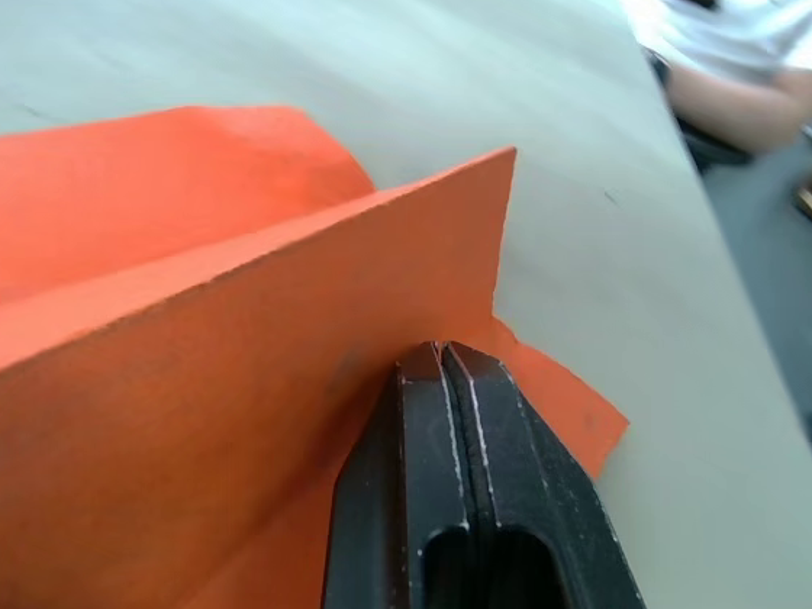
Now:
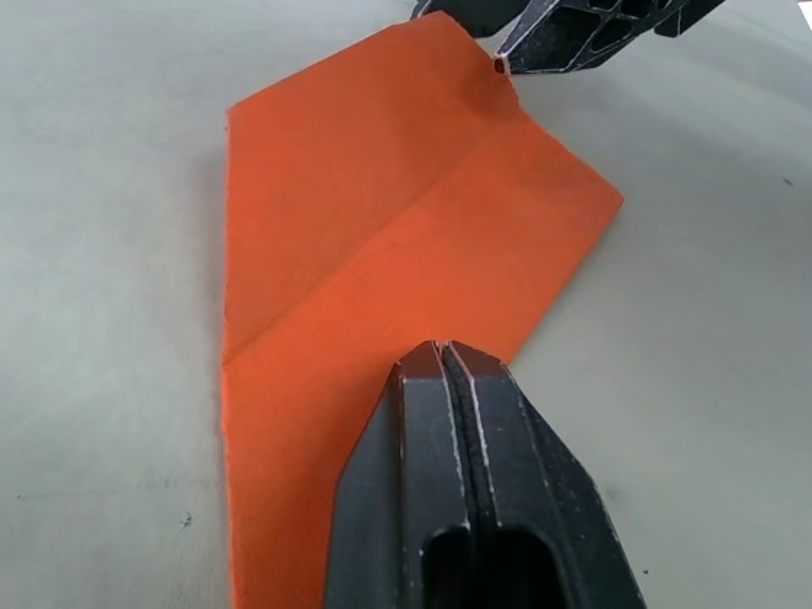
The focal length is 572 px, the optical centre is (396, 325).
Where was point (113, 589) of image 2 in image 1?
out of view
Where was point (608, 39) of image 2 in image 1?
moved
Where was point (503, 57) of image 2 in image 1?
moved
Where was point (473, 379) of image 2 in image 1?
on the gripper
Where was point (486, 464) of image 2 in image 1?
on the gripper
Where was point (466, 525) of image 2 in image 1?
on the gripper
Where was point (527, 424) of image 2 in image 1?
on the gripper
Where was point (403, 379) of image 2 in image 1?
on the gripper
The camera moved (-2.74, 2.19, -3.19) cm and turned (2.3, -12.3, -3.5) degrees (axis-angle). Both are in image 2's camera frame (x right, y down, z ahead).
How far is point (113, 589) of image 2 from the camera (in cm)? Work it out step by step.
Same point in image 1: out of view, so can't triangulate
Depth ≈ 8.0 cm
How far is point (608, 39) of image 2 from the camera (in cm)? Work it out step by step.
Same point in image 1: it moved, so can't triangulate
Depth ≈ 13.6 cm
